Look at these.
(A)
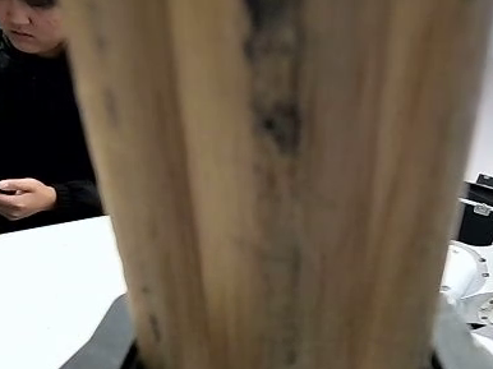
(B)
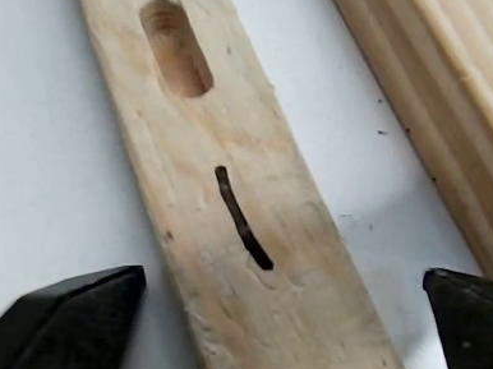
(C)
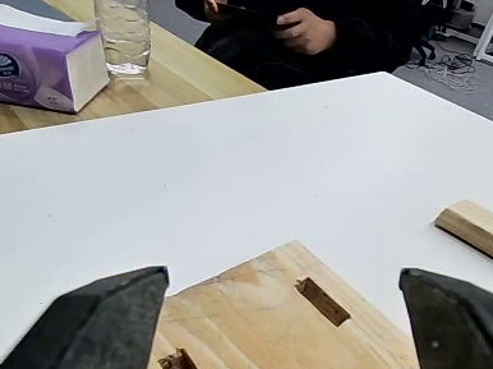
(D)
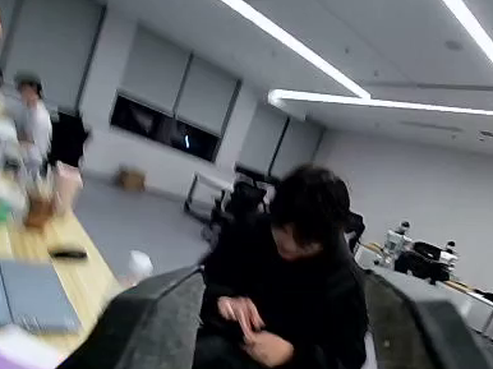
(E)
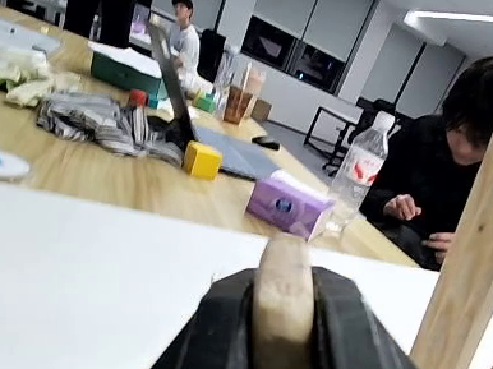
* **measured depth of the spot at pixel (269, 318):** 2.7 inches
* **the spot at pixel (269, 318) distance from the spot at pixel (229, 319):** 0.3 inches
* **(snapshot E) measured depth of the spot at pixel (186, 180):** 26.1 inches
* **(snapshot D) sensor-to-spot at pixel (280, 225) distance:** 40.3 inches
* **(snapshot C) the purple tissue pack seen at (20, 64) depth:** 16.1 inches
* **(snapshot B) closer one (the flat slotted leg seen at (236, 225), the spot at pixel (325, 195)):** the flat slotted leg seen at (236, 225)
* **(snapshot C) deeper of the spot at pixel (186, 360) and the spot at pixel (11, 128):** the spot at pixel (11, 128)
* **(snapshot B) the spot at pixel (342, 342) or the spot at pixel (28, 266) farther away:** the spot at pixel (28, 266)
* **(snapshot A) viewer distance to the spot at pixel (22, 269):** 18.1 inches
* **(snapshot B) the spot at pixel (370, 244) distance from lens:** 4.1 inches
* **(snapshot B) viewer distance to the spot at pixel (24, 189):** 4.2 inches
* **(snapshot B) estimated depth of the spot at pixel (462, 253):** 4.1 inches
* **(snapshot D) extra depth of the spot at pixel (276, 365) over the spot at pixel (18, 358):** 16.9 inches
